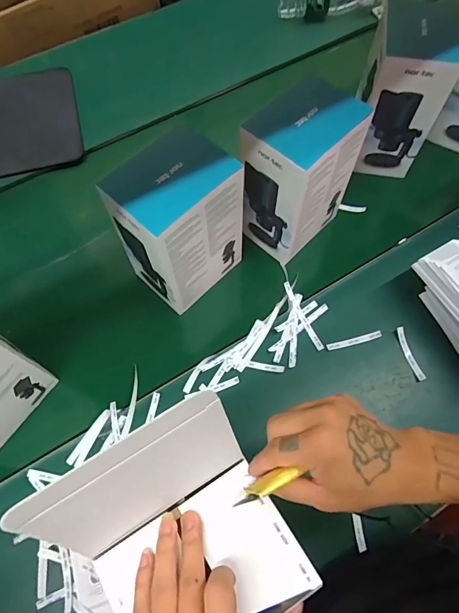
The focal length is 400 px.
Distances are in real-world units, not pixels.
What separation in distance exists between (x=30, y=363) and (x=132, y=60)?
847 millimetres

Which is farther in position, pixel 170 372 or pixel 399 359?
pixel 170 372

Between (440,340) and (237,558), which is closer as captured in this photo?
(237,558)

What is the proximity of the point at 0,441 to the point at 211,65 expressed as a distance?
3.304 ft

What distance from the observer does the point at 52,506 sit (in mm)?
239

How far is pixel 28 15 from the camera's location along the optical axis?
0.944 m

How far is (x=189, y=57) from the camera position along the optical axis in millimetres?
1057

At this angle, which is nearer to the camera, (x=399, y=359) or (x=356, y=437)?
(x=356, y=437)

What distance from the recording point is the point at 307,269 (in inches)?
32.92

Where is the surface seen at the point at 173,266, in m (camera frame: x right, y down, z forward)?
(-0.074, -0.053, 0.537)

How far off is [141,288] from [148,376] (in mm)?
172

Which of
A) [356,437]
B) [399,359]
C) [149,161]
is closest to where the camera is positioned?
[356,437]

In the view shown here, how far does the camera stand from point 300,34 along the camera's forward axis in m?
1.021

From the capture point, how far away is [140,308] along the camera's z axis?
78.1 centimetres

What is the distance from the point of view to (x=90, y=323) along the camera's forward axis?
0.753m

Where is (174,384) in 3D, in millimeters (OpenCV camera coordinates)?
(-84, 119, 615)

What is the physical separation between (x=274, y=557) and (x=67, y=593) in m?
0.341

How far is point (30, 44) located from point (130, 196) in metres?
0.806

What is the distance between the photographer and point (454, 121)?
766 millimetres

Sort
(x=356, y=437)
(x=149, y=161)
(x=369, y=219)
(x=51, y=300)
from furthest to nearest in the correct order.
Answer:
1. (x=369, y=219)
2. (x=51, y=300)
3. (x=149, y=161)
4. (x=356, y=437)

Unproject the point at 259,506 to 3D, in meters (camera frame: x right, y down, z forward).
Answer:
(0.025, 0.170, 0.343)

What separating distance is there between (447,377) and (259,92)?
0.823m

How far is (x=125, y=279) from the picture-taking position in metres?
0.767
